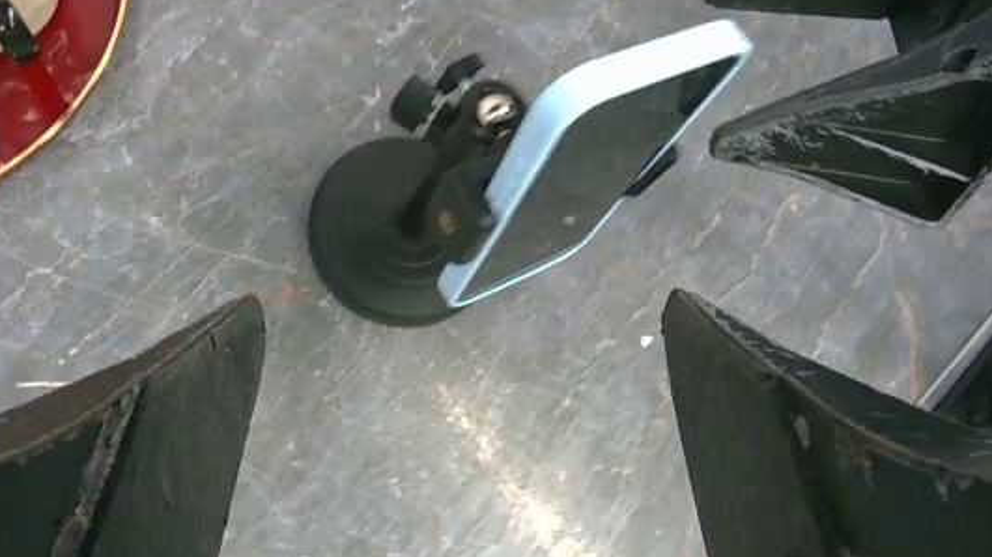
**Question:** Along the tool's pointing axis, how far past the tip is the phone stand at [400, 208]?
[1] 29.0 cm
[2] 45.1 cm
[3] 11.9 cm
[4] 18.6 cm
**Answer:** [4] 18.6 cm

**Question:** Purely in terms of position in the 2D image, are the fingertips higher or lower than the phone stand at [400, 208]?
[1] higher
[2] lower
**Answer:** [2] lower

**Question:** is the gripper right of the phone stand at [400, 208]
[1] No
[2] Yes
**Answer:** [2] Yes

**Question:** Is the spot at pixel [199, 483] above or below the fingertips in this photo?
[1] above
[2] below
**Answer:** [2] below

